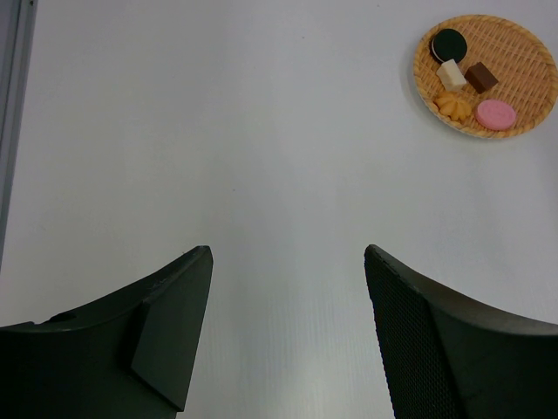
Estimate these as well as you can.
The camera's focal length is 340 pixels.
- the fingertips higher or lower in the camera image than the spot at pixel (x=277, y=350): higher
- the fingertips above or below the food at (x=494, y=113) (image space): below
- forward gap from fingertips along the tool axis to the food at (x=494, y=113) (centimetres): 26.8
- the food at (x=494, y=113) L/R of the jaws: right
